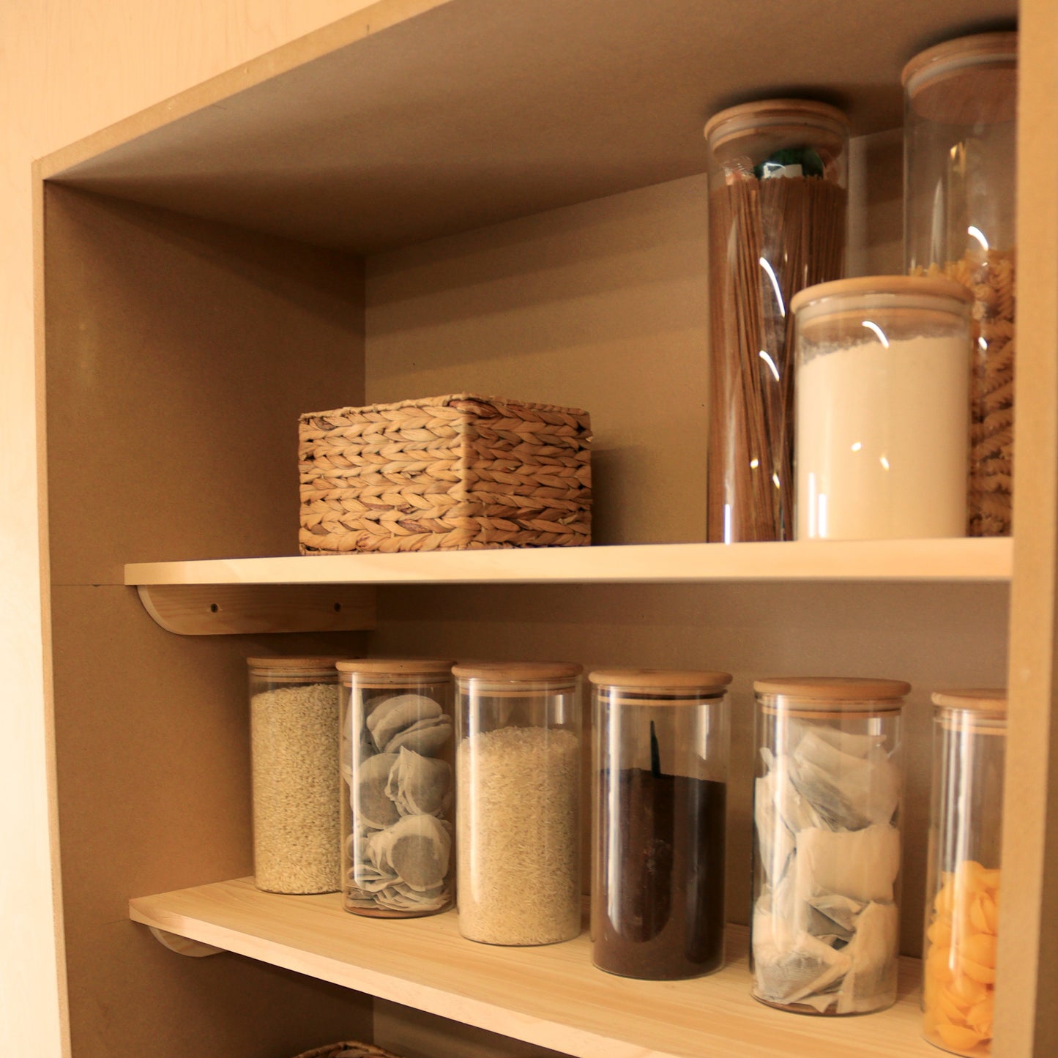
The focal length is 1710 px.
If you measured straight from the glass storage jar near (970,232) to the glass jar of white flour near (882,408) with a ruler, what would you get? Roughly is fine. 6 inches
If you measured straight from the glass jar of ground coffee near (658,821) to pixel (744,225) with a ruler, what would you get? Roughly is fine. 15 inches
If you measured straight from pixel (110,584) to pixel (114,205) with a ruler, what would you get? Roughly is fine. 12 inches
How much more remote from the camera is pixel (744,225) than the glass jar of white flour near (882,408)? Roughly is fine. 6 inches
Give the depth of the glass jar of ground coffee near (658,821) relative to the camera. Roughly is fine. 44 inches
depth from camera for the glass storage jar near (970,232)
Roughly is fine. 40 inches
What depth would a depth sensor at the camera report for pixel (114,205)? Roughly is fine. 54 inches
